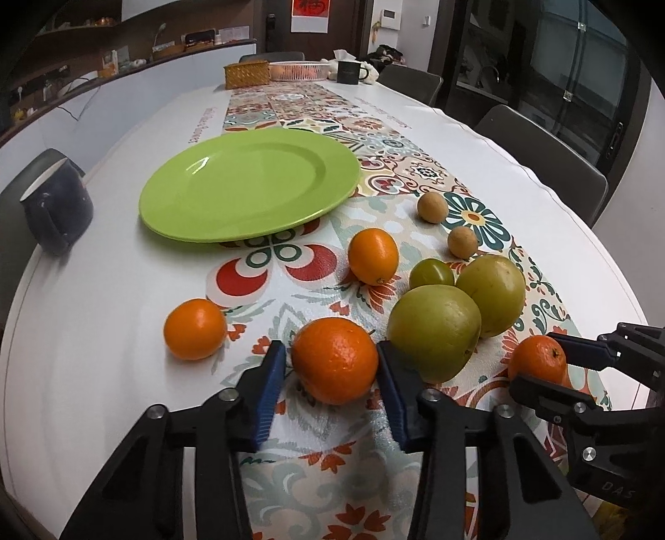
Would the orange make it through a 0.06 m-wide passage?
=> Yes.
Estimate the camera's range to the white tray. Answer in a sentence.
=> In camera coordinates, the white tray has a depth of 0.681 m.
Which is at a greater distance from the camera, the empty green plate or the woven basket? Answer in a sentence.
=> When the empty green plate and the woven basket are compared by camera distance, the farther is the woven basket.
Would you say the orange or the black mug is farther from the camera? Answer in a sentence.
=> Of the orange and the black mug, the more remote from the camera is the black mug.
